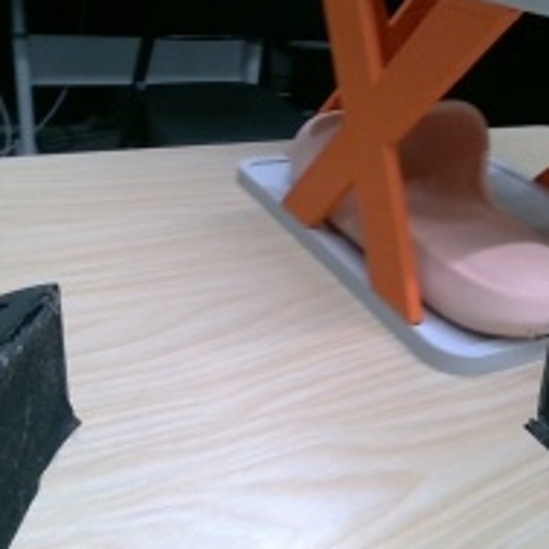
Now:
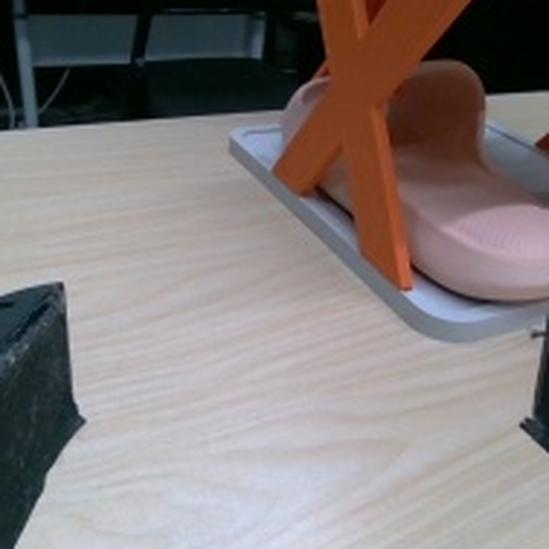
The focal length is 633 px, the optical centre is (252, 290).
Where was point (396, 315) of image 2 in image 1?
[406, 348]
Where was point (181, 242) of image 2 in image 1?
[195, 272]
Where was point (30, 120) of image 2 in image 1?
[26, 138]
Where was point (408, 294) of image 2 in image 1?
[417, 328]
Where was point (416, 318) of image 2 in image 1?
[426, 351]
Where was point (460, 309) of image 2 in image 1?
[468, 344]
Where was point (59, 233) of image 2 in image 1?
[75, 261]
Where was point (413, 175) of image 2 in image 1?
[421, 211]
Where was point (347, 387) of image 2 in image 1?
[361, 419]
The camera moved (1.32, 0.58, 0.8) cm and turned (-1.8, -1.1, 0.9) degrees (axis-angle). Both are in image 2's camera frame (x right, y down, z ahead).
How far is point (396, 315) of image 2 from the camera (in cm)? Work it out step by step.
Match in image 1: (406, 348)
Lens distortion: small
With the camera's turn undone = (406, 348) rotated by (1.8, 1.1, -0.9) degrees = (419, 326)
Parallax in x = 419 − 396 = 23 px
Pixels from centre = 419 − 252 = 167 px
Depth = (focal length × move right − pixels from centre × move ahead) / parallax = (633 × 1.32 − 167 × 0.8) / 23 = (835.56 − 133.6) / 23 = 701.96 / 23 = 30.5 cm
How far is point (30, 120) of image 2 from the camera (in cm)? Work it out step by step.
Match in image 1: (26, 138)
Lens distortion: small
With the camera's turn undone = (26, 138) rotated by (1.8, 1.1, -0.9) degrees = (35, 121)
Parallax in x = 35 − 30 = 5 px, too small to triangulate
Estimated depth ≈ 196.1 cm
